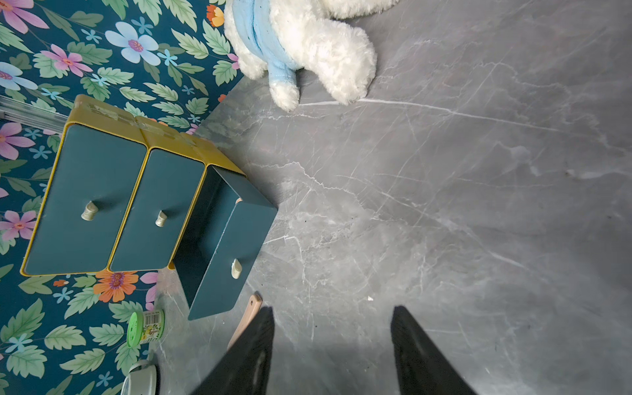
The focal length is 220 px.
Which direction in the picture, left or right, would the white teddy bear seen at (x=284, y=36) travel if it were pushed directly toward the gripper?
Right
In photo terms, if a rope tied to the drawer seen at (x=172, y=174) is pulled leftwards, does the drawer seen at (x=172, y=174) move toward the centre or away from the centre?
Away from the centre
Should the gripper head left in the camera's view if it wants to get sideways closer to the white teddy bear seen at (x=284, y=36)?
Yes
